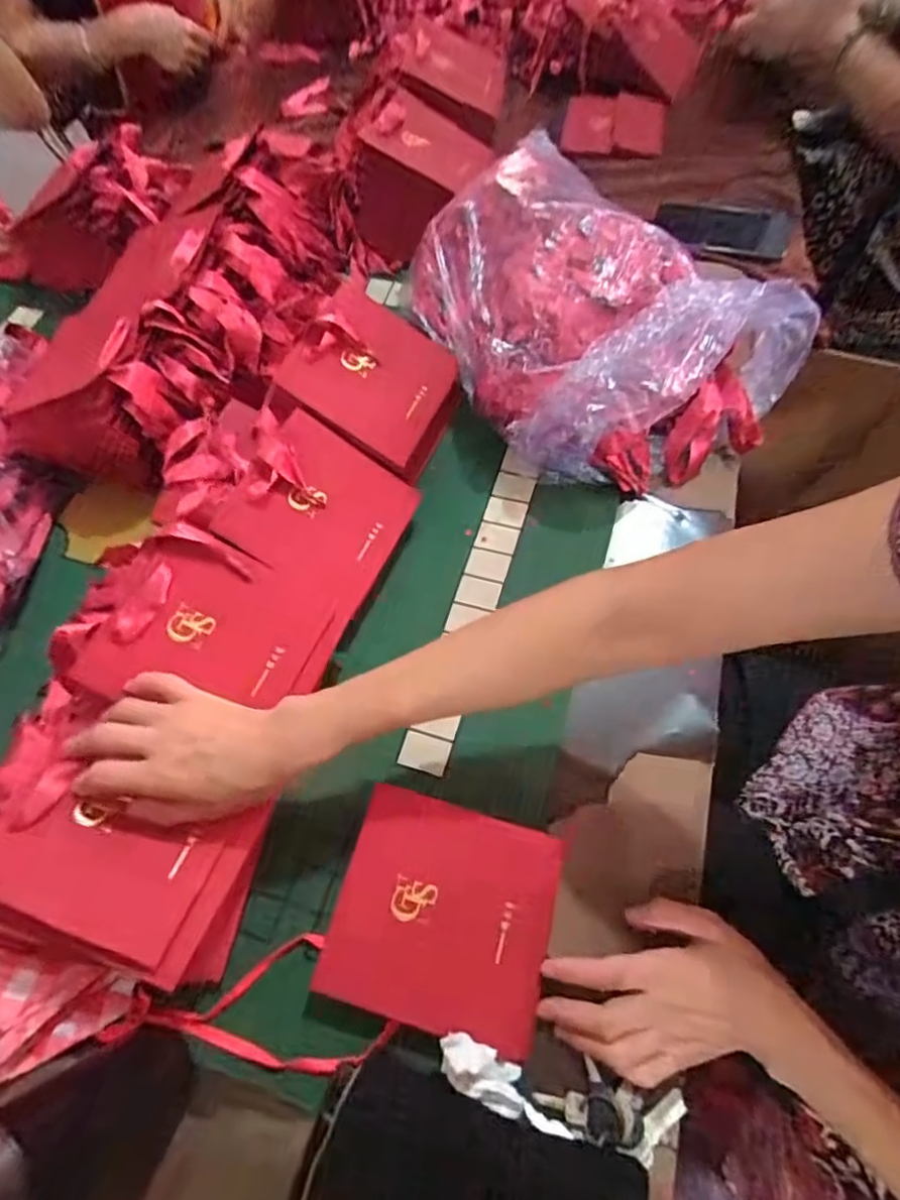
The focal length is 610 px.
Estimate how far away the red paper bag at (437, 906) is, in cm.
43.1
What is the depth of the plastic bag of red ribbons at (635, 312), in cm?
60.2
